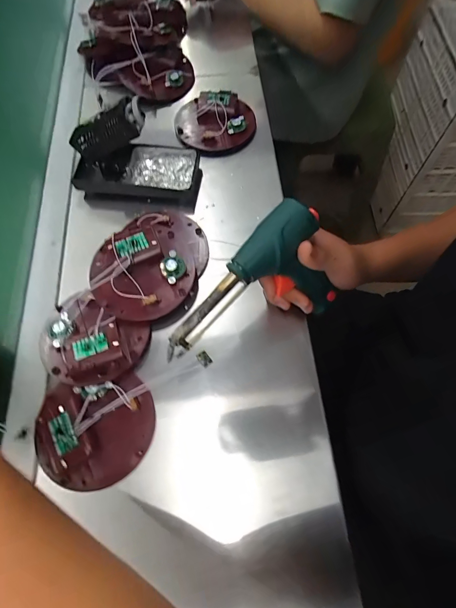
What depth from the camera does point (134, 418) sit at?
1.159 feet

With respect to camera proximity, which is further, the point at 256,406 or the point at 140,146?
the point at 256,406

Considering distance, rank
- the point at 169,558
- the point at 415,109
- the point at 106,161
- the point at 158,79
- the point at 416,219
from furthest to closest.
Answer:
the point at 416,219 > the point at 415,109 > the point at 158,79 > the point at 106,161 > the point at 169,558

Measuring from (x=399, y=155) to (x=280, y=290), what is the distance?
1.022m

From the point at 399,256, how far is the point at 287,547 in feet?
1.193

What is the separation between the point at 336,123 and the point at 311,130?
0.283 ft

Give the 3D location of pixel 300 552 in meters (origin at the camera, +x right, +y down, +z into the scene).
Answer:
(0.084, 0.287, 0.396)

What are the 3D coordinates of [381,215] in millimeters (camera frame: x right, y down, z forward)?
(559, -325, 1253)

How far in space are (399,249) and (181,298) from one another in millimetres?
256

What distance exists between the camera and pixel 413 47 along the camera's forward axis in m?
1.007

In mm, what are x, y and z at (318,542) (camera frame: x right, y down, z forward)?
(106, 280, 402)

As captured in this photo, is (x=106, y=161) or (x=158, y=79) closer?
(x=106, y=161)

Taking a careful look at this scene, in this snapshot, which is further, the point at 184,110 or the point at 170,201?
the point at 184,110

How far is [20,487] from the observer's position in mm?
235

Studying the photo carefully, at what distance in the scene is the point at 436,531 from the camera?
0.967 ft

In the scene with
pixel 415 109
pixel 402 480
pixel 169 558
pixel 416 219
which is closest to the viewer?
pixel 402 480

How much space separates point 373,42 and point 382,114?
546mm

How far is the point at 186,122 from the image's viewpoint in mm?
530

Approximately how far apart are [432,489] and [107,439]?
313 mm

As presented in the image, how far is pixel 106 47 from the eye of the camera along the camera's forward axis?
0.535 metres

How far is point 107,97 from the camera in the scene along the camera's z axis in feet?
1.903

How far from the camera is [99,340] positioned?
364 mm

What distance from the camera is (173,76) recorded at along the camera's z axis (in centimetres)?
55.2
